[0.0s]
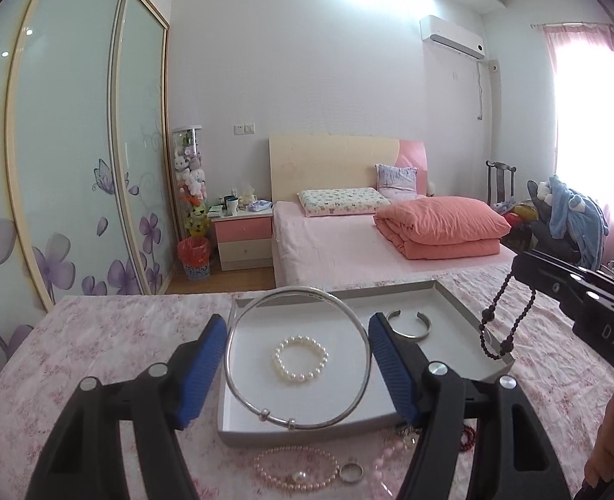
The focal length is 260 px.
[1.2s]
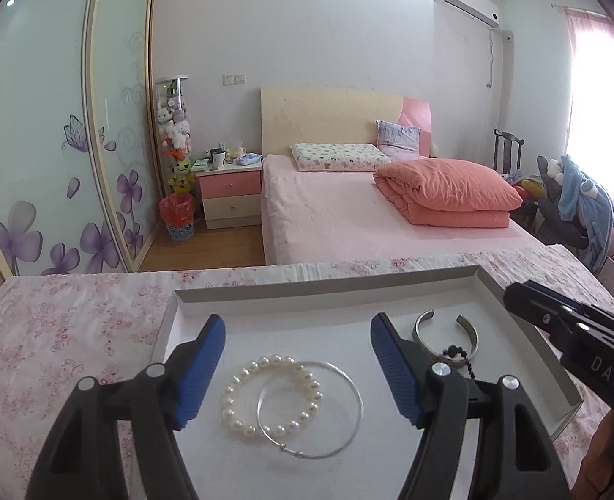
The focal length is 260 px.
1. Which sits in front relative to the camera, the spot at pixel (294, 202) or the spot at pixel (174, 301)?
the spot at pixel (174, 301)
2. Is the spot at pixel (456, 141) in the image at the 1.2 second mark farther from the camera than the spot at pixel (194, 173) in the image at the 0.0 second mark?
yes
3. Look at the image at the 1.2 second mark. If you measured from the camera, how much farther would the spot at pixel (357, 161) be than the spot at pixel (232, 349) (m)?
1.42 meters
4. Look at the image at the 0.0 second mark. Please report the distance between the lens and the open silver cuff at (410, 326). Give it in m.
0.34 meters
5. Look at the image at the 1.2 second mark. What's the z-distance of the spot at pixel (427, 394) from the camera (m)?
0.07 meters
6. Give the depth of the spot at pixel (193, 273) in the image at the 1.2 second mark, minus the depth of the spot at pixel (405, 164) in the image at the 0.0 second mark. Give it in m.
-1.93 meters
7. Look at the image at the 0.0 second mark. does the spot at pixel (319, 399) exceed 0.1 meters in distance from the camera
yes
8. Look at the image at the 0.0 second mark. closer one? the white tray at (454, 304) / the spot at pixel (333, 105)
the white tray at (454, 304)
